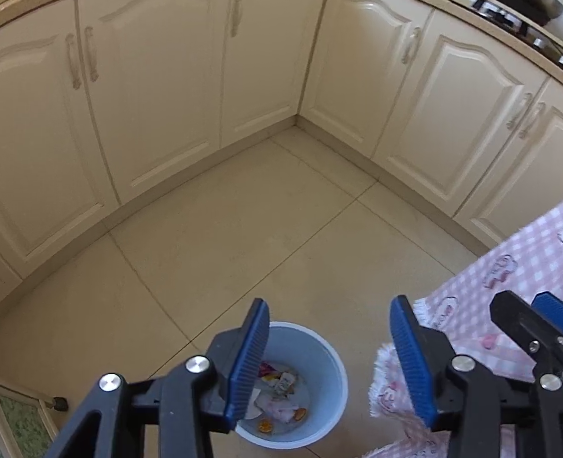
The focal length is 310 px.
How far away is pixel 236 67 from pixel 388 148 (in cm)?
63.5

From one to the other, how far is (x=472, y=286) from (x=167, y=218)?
916mm

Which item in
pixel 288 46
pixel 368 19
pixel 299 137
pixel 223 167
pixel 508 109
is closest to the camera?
pixel 508 109

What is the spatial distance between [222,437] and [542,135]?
121.6 centimetres

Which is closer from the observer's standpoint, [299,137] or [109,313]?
[109,313]

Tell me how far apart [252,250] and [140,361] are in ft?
1.59

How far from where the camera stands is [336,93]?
1126 millimetres

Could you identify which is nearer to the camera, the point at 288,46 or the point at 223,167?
the point at 288,46

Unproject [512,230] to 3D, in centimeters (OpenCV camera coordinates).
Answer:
(81.2, 0.8, 86.8)

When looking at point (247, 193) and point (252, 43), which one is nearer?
point (252, 43)

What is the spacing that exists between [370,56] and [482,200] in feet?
2.13

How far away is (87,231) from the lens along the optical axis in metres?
0.85

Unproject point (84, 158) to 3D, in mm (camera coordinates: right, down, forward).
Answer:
(-541, -184, 692)

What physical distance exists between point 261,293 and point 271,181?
0.46 metres

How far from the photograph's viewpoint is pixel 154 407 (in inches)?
2.66

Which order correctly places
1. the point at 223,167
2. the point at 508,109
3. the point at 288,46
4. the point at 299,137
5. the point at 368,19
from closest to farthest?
the point at 508,109 < the point at 368,19 < the point at 288,46 < the point at 223,167 < the point at 299,137

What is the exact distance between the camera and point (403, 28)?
0.78 metres

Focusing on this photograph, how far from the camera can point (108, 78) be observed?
59.5 cm

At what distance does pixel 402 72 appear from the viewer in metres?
0.88

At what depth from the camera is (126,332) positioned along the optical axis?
29.73 inches

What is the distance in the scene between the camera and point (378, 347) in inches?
31.99

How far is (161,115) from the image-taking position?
0.81 metres

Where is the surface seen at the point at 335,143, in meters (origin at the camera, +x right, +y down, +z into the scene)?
(0.228, -0.372, 1.281)
